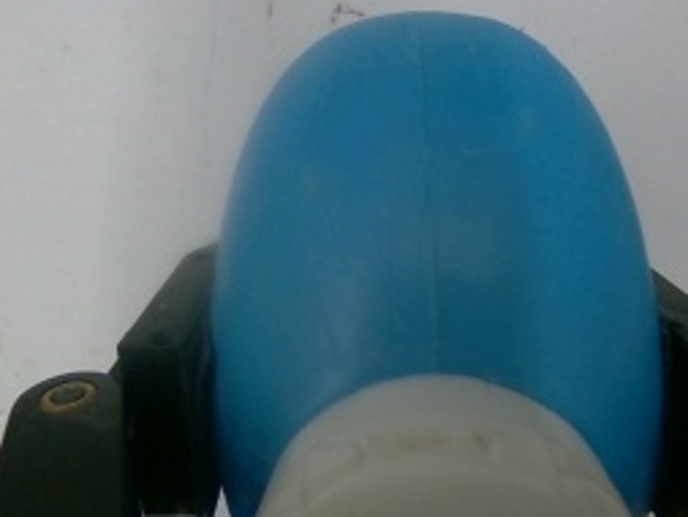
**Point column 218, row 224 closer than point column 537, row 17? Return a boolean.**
false

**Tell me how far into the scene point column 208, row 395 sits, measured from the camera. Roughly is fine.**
Approximately 80 mm.

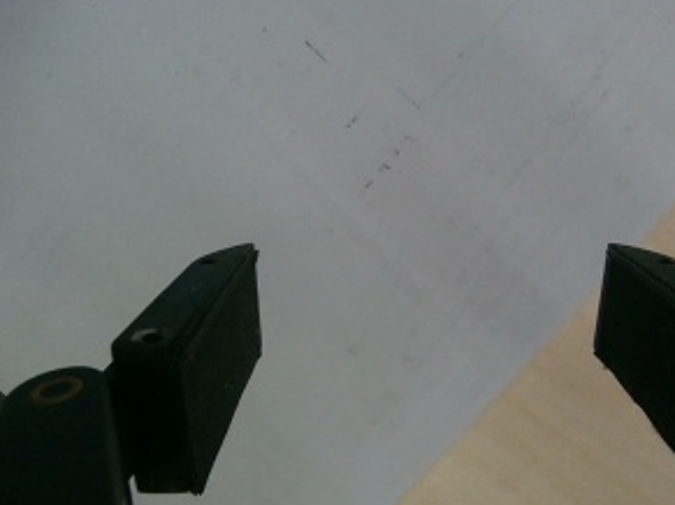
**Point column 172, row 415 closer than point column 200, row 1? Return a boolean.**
true

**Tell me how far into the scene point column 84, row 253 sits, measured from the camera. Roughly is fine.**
Approximately 268 mm.

